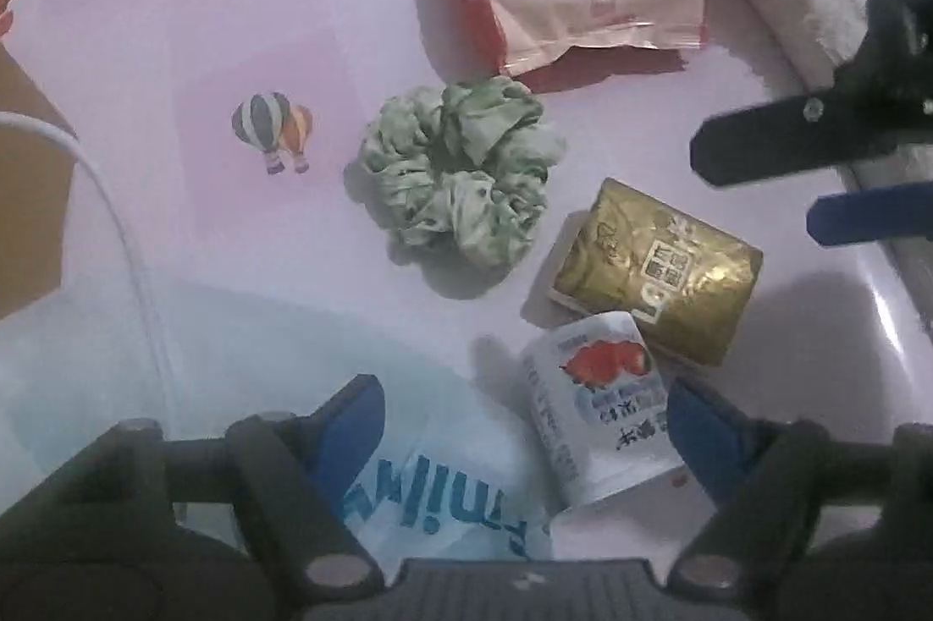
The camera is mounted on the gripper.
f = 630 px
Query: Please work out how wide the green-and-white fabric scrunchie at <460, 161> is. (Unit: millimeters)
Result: about 78 mm
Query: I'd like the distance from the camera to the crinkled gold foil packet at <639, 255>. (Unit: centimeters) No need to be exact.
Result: about 24 cm
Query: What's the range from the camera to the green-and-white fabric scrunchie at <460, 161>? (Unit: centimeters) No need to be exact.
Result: about 26 cm
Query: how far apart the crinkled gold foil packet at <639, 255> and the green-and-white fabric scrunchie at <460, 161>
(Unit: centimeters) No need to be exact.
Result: about 8 cm
